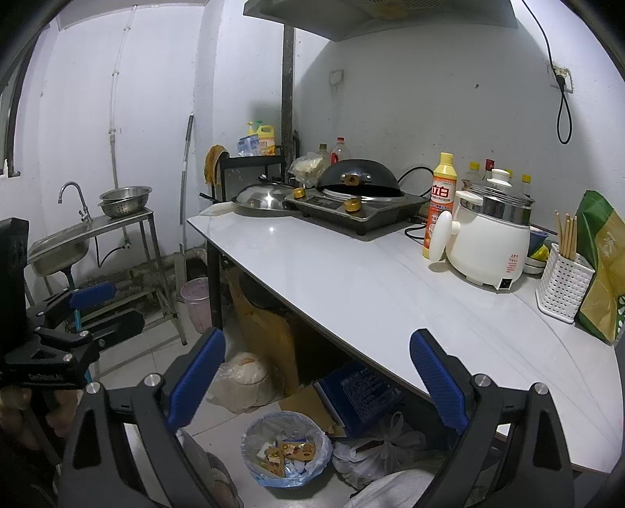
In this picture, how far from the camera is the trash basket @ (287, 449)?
Its depth is about 22 inches.
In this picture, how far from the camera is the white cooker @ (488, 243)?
Its depth is about 14 inches.
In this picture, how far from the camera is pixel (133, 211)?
Its depth is about 33 inches.
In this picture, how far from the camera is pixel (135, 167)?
Its depth is about 45 inches.
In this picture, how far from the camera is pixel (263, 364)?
Its depth is about 34 inches.
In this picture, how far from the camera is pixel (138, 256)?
Its depth is about 52 inches.
